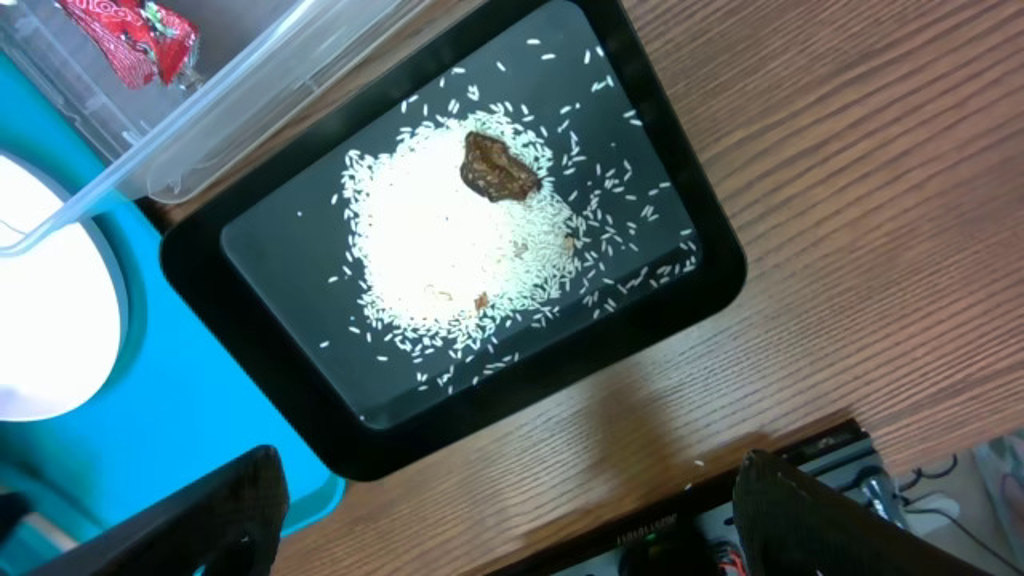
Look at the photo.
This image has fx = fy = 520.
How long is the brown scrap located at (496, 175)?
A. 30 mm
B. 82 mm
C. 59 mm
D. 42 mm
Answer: D
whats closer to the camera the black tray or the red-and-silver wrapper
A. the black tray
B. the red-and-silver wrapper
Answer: B
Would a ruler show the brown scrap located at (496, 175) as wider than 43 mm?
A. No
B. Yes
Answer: A
